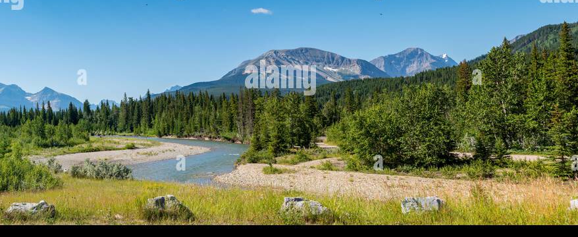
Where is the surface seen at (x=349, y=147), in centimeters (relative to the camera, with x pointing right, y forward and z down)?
(634, 3907, 298)

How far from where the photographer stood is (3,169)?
17.9 m

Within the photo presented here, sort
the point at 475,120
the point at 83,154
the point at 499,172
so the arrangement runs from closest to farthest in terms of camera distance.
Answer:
the point at 499,172 < the point at 475,120 < the point at 83,154

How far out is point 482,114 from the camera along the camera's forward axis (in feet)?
130

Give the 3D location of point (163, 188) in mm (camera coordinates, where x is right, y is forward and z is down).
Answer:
(-5530, 16271, 3077)

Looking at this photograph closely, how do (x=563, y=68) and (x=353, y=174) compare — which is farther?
(x=563, y=68)

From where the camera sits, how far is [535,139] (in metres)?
41.8

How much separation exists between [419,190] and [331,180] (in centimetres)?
1042

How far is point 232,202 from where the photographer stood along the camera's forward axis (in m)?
10.6

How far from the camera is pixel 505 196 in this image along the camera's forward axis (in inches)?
397

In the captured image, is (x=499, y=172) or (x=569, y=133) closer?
(x=569, y=133)

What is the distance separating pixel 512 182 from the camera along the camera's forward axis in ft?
68.7

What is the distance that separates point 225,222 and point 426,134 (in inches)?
1097

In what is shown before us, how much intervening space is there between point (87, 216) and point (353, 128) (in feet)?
94.6

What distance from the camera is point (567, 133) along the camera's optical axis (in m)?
20.8

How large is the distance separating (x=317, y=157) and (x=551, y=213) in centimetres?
4060

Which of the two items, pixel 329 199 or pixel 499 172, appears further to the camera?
pixel 499 172

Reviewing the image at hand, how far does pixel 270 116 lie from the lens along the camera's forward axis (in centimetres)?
6489

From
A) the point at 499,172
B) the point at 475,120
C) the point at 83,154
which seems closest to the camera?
the point at 499,172

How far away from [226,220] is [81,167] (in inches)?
913

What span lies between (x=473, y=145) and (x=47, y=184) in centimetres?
3537

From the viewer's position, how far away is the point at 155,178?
33.8 metres

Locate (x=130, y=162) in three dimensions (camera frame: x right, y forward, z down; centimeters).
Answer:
(-2116, 4896, 589)
